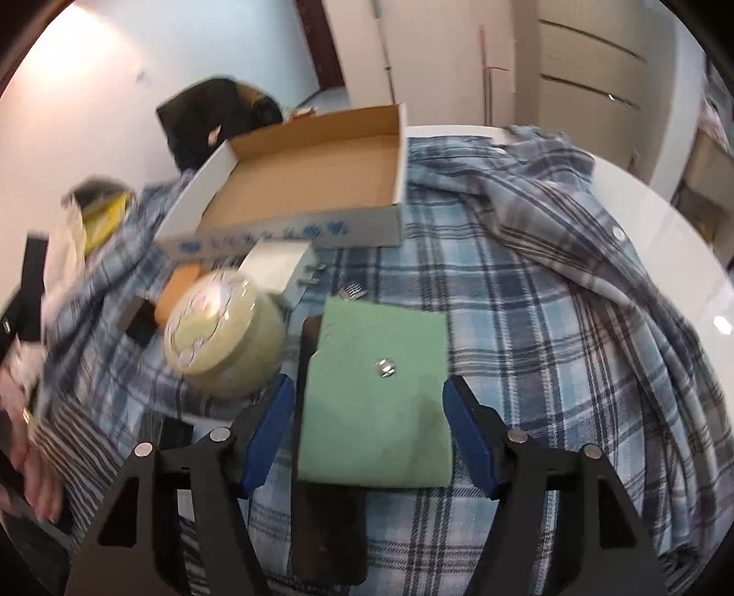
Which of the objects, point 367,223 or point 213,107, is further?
point 213,107

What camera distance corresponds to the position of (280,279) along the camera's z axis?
0.575ft

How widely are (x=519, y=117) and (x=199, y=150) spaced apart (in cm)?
166.2

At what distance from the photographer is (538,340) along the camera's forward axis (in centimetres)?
14.1

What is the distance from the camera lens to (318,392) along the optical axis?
0.127m

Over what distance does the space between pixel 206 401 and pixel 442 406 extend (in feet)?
0.466

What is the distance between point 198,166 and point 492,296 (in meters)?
1.593

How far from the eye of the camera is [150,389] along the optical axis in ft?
0.555

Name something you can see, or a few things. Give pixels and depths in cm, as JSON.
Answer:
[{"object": "green wallet", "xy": [381, 394], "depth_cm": 12.7}, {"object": "orange block", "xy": [176, 289], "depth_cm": 19.9}, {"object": "white charger", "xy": [275, 266], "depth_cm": 18.3}, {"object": "round cream tin", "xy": [224, 330], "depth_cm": 12.7}]

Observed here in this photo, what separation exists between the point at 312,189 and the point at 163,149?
78.82 inches

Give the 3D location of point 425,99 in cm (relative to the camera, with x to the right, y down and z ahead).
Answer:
(32.6, -113.6, 122.1)

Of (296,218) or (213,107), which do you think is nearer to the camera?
(296,218)

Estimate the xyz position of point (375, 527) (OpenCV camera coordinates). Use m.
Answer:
(0.005, 0.106, 0.105)

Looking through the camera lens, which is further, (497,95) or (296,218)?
(497,95)

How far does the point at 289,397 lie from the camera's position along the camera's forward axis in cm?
11.0

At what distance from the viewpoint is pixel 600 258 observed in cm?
12.9

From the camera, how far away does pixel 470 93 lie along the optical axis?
1113 millimetres

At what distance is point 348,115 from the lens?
268 millimetres
